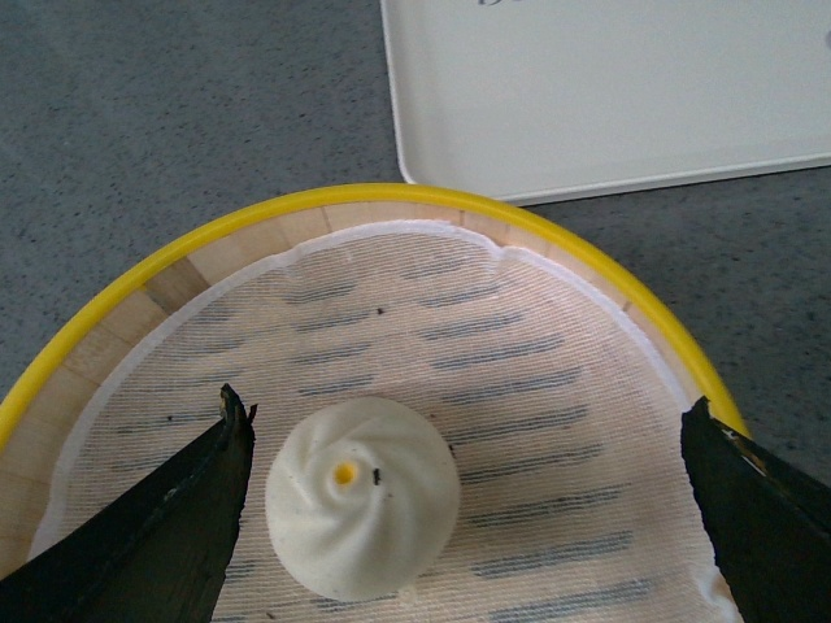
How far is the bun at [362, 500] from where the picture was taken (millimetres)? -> Roughly 133 mm from the viewpoint.
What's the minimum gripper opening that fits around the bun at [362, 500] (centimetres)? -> About 5.4 cm across.
